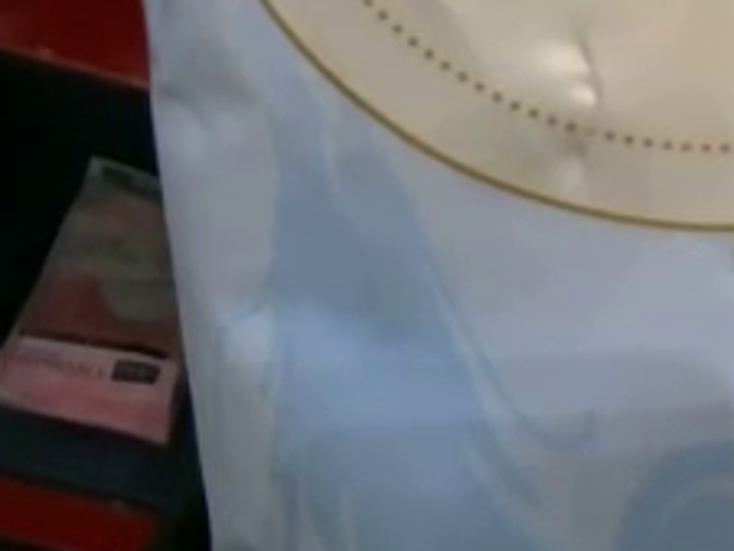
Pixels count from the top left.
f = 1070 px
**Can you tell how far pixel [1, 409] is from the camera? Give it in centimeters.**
75.2 cm.

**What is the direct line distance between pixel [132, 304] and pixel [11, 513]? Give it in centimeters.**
15.2 cm.

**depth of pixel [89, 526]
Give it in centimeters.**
73.5 cm.

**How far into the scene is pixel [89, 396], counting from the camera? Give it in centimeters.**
73.6 cm.

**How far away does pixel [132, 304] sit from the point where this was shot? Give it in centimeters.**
77.2 cm.

